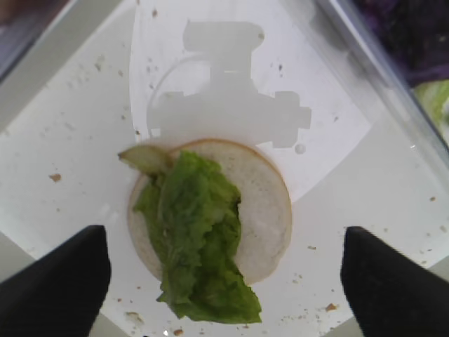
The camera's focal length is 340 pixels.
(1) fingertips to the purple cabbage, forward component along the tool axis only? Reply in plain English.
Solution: It's 64 mm.
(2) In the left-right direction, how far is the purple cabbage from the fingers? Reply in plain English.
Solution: Maybe 82 mm right.
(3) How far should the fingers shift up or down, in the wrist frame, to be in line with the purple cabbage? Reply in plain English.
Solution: It's 71 mm up.
